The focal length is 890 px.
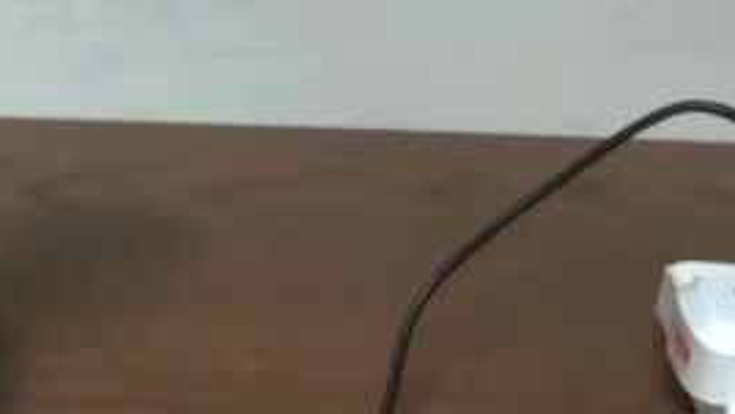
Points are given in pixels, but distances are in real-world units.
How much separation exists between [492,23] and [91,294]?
30.6 centimetres

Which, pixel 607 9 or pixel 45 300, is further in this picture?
pixel 607 9

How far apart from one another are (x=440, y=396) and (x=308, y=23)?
30.5cm

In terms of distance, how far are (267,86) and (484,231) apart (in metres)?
0.203

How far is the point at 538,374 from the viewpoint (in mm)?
383

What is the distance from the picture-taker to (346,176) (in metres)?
0.553

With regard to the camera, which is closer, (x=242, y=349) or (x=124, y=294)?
(x=242, y=349)

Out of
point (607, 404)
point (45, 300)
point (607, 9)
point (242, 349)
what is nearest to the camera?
point (607, 404)

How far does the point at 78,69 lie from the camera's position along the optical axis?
617 millimetres

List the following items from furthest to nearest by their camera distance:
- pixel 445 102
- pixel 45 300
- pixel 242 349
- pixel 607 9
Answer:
pixel 445 102 → pixel 607 9 → pixel 45 300 → pixel 242 349

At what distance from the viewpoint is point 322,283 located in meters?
0.447

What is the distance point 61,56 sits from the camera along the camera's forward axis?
2.015ft

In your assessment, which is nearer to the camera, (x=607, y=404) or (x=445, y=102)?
(x=607, y=404)

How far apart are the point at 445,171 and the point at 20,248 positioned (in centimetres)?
25.4

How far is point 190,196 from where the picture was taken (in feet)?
1.736

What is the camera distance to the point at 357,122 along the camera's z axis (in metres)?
0.619

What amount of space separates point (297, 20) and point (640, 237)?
260mm

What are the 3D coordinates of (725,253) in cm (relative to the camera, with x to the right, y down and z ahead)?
(19.3, 2.5, 47.5)

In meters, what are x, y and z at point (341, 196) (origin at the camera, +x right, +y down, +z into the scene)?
(-0.015, -0.006, 0.531)

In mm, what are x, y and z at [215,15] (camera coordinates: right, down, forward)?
(-99, -125, 592)

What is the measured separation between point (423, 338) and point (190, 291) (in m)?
0.119

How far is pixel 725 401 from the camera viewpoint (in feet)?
1.077

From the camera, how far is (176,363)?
15.32 inches
